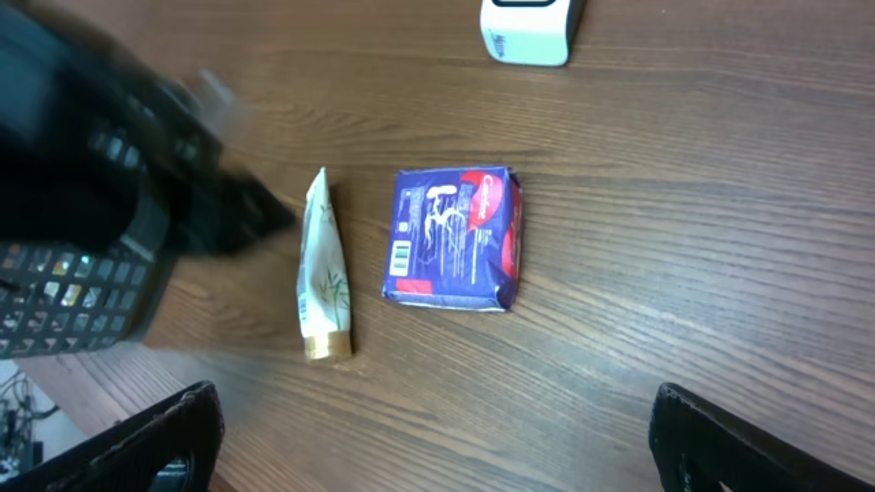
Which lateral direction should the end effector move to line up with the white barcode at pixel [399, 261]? Left.
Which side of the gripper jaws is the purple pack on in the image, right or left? Right.
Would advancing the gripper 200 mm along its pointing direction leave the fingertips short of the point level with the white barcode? Yes.
